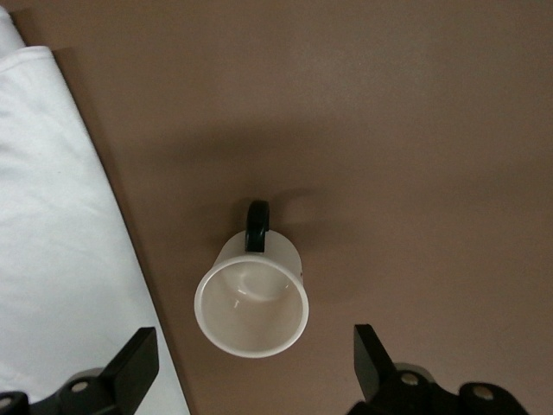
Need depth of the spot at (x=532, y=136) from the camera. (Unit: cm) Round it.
31 cm
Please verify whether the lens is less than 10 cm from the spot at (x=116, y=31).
nope
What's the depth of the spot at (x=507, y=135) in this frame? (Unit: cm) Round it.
31 cm
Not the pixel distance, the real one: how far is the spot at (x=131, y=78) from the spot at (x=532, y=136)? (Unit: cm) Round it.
38 cm
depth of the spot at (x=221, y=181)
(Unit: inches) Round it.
13 in
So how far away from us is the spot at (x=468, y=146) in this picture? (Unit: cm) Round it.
32 cm
